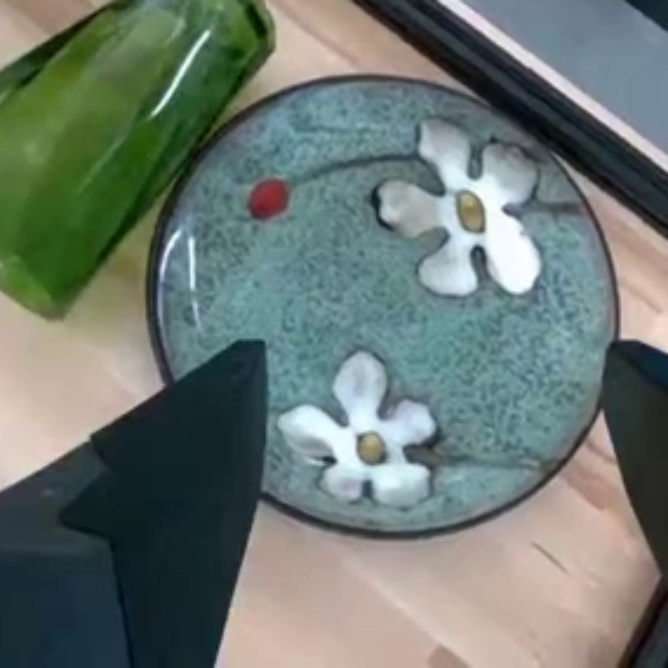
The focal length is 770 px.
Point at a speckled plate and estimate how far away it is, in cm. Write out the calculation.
Location: (469, 337)
Edge pixels: (233, 122), (544, 482)
Span in pixels = sqrt((544 - 233)^2 + (482 - 122)^2) = 476 px
Physical span ≈ 21.2 cm
Distance = focal length * physical span / span in pixels = 770 * 21.2 / 476 = 34.3 cm
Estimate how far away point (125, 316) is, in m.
0.341
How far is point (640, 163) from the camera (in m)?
0.400
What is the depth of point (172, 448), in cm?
7.1
